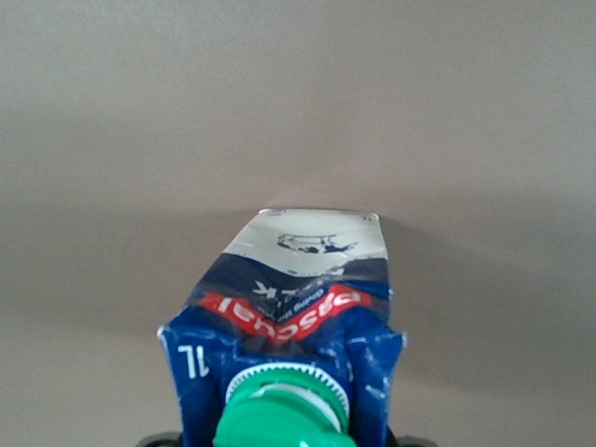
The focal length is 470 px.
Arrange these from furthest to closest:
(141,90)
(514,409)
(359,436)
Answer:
(514,409) > (141,90) > (359,436)

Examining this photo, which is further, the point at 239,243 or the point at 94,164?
the point at 94,164

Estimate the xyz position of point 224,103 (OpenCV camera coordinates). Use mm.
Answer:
(-44, -71, 285)

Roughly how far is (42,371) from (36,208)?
127mm

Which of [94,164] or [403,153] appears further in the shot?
[94,164]

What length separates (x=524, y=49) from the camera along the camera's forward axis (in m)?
0.257

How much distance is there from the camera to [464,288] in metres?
0.297

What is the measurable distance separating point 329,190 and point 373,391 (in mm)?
180

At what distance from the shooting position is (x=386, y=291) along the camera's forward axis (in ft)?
0.545

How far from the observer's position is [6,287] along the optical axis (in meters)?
0.335

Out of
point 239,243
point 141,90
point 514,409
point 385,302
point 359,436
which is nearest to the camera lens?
point 359,436

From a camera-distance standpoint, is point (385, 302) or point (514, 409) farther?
point (514, 409)

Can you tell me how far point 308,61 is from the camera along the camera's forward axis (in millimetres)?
273

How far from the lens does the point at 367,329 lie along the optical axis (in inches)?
5.23

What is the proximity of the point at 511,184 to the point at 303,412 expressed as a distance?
0.222 meters

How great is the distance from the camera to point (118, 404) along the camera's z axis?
0.351 m

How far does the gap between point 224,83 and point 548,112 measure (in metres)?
0.191

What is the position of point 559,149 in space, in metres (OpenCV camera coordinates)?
(0.155, -0.044, 0.268)

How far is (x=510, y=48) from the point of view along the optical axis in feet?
0.846

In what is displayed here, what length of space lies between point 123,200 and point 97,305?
3.19 inches

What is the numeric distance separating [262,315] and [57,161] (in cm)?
22.2

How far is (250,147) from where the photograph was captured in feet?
0.950

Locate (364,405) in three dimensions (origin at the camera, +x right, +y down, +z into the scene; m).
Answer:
(0.018, 0.049, 0.123)
